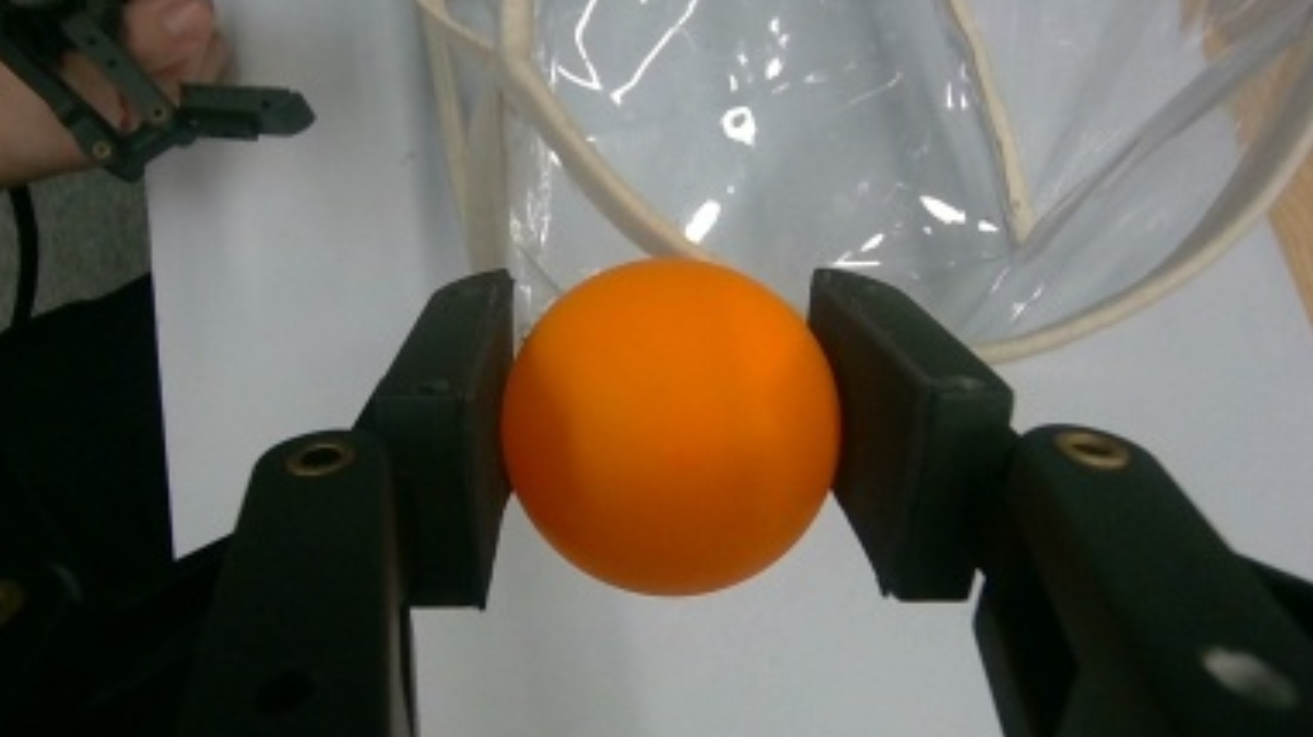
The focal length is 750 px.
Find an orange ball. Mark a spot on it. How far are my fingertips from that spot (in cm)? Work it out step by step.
Where the fingertips would meet: pixel (668, 391), depth ≈ 11.2 cm
Orange ball: pixel (666, 394), depth ≈ 8.9 cm
Forward = object depth − fingertip depth = 8.9 − 11.2 = -2.3 cm
Right of the fingertips ≈ -0.2 cm
Down from the fingertips ≈ -0.1 cm
Total distance = √(forward² + right² + down²) = √((-2.3)² + (-0.2)² + (-0.1)²) = 2.3 cm
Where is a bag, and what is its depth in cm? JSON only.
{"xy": [994, 118], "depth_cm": 33.0}
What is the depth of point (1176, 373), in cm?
31.0
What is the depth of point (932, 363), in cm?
8.0
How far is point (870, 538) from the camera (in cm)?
8.9
